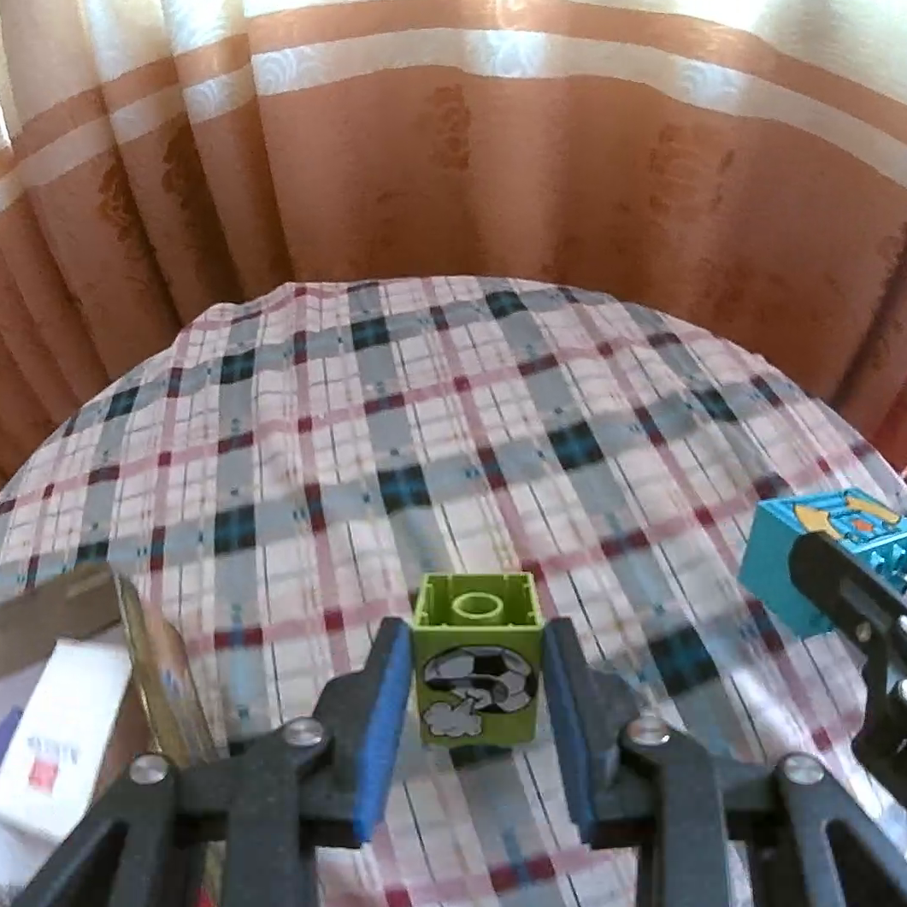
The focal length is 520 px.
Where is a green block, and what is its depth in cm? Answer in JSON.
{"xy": [478, 625], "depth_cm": 12.3}
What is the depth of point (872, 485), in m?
0.21
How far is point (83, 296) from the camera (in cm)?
37.4
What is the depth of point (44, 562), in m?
0.20
